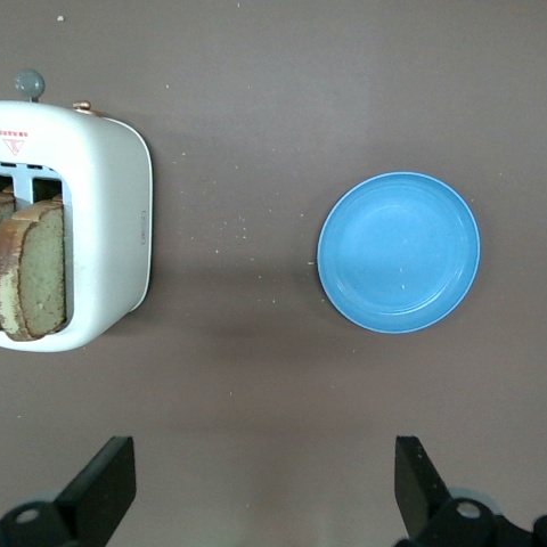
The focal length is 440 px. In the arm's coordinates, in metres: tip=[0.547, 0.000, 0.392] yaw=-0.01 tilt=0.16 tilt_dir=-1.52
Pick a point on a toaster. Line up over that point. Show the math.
Toaster: pixel (97, 228)
Where the gripper would land: (282, 248)
Gap right in the image: about -0.159 m
Gap up in the image: about 0.050 m
Image right, in the arm's axes = (cos(yaw), sin(yaw)) = (cos(-0.01), sin(-0.01)) = (1.000, -0.010)
Image up, in the arm's axes = (-sin(yaw), cos(yaw)) = (0.010, 1.000)
Move = gap right * image right + gap up * image up = -0.159 * (1.000, -0.010) + 0.050 * (0.010, 1.000) = (-0.159, 0.052) m
Target = tip + move = (0.547, 0.000) + (-0.159, 0.052) = (0.388, 0.052) m
Distance to move = sqrt((-0.159)^2 + 0.052^2) = 0.167 m
Lined up to begin with (within 0.02 m)? 0.167 >= 0.02, so no
